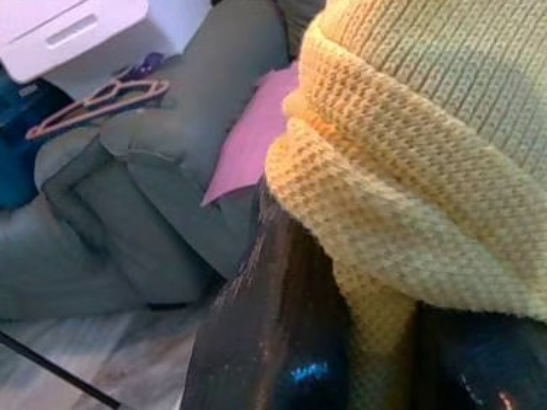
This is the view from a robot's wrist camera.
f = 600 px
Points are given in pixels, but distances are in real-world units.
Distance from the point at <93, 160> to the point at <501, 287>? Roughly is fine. 120 centimetres.
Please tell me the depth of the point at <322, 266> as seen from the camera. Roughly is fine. 7 centimetres.
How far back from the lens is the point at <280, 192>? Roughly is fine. 7 centimetres.
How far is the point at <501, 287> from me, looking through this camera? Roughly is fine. 6 centimetres.
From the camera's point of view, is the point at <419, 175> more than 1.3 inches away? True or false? True.
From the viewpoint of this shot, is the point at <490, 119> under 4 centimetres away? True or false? False.
